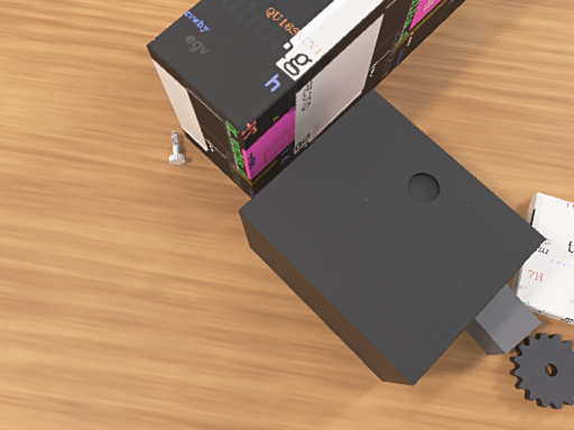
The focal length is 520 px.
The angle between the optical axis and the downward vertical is 16°.
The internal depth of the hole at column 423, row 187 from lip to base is 0.3 cm.
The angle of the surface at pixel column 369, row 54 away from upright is 0°.
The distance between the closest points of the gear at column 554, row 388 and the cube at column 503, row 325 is 0.6 cm.
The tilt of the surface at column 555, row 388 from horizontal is 0°.
